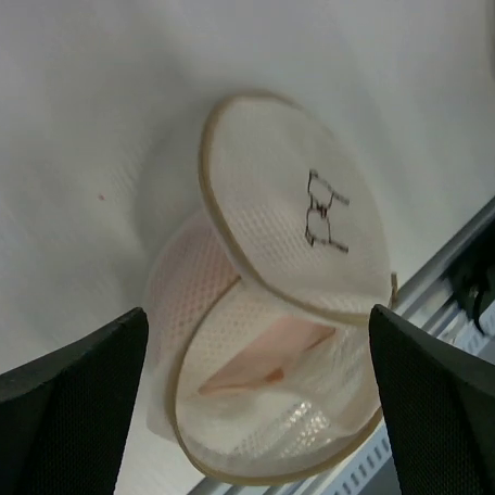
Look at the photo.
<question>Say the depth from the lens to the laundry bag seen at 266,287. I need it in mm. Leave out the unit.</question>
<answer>207</answer>
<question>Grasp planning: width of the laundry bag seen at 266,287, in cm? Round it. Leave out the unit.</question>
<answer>15</answer>
